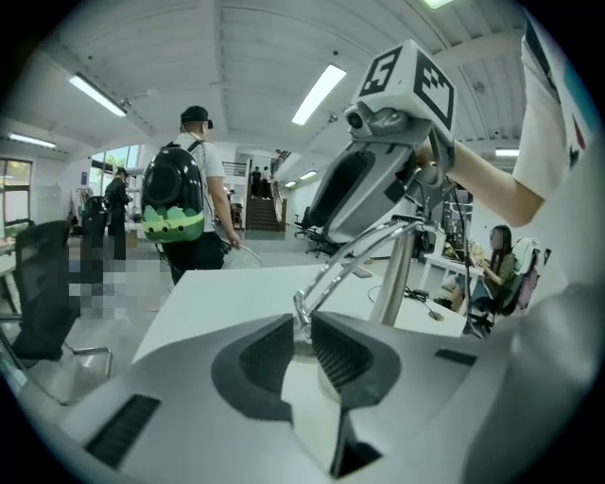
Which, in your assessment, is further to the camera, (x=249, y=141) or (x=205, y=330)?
(x=249, y=141)

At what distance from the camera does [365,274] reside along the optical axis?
0.619 meters

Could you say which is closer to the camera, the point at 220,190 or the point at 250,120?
the point at 220,190

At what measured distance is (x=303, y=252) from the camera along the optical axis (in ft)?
12.146

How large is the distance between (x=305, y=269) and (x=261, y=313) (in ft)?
1.051

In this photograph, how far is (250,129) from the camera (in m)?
2.627

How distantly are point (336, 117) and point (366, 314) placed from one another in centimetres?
250.5

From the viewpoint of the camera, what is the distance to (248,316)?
1.127ft

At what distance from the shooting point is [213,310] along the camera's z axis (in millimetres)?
333

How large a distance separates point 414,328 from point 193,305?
24.80 inches

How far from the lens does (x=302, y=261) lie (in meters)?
3.162

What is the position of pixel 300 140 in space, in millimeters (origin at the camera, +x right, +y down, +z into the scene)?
(-61, -2587, 3127)

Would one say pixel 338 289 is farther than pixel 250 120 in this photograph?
No

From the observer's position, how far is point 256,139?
2819 mm

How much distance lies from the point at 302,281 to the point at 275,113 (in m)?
3.056

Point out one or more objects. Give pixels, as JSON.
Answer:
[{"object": "upright post", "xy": [392, 285]}]

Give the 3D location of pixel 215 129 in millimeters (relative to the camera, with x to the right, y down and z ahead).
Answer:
(-1919, -2492, 2347)

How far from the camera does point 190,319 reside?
0.280 meters
